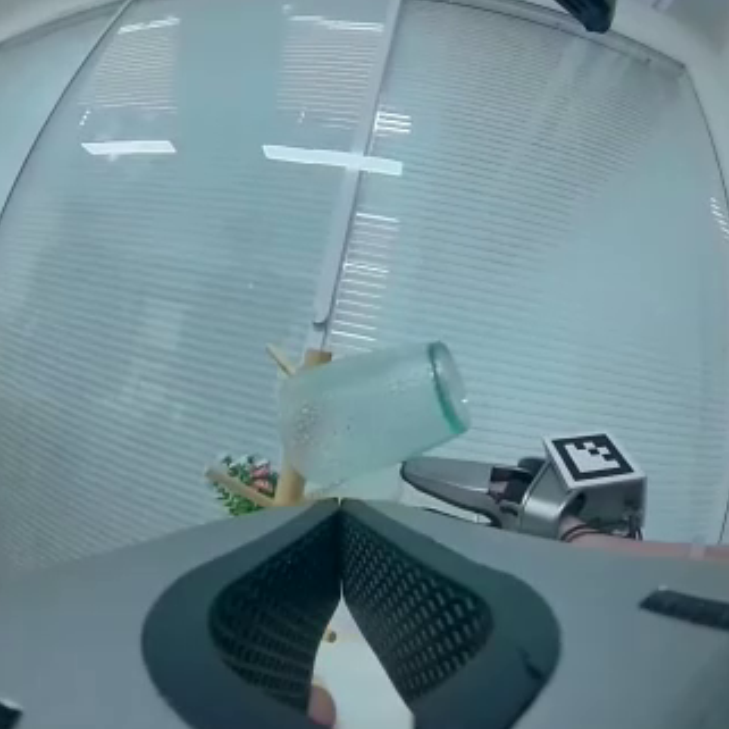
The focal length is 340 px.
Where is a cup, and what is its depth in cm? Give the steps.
Pixel: (371, 409)
Opposite edges: (351, 356), (387, 466)
Apparent size = sqrt((387 - 351)**2 + (466 - 356)**2) = 116 px
Actual size ~ 6.6 cm
Depth = focal length * actual size / apparent size = 340 * 6.6 / 116 = 19.3 cm
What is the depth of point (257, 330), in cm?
67.3
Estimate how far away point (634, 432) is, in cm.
60.0
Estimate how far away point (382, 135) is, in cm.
75.2
